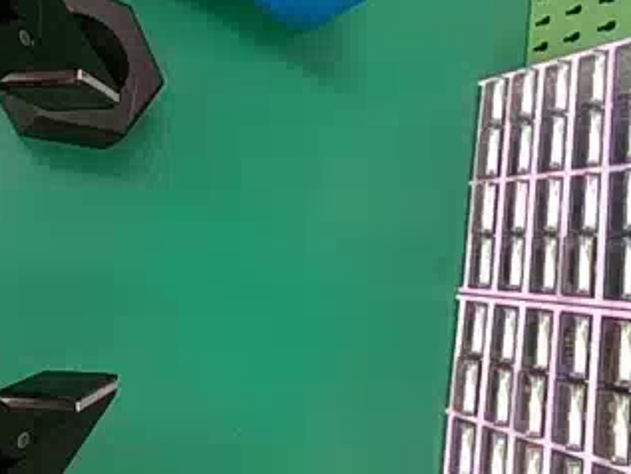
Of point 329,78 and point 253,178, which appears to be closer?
point 253,178

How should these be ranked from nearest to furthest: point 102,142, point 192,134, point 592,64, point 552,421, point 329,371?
point 102,142, point 192,134, point 329,371, point 552,421, point 592,64

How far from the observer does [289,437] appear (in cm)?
41.7

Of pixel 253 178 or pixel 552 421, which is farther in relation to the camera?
pixel 552 421

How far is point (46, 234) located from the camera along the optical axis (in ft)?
0.92

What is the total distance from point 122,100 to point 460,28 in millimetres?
544

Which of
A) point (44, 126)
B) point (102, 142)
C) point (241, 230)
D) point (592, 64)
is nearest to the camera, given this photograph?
point (44, 126)

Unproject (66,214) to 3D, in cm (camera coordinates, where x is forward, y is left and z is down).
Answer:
(29.0, 16.9, -1.5)

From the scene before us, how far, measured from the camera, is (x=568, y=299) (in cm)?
51.5

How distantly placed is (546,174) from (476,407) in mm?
323

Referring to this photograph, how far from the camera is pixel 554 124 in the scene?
0.56 metres

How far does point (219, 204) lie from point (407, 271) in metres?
0.27

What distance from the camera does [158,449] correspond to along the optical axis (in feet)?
1.08

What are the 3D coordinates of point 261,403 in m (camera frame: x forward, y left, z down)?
(0.395, 0.050, 0.154)

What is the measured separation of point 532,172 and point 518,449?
1.167ft

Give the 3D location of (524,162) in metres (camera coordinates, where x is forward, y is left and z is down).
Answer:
(0.587, -0.286, -0.102)

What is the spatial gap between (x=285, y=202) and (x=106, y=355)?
0.20 m

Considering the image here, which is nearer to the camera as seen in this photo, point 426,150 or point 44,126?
point 44,126

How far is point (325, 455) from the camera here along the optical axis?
0.45 m

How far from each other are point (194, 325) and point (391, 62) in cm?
38.5

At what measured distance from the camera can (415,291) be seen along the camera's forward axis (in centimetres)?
55.5

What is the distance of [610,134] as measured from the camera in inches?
20.30

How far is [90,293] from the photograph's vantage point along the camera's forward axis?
0.30 metres
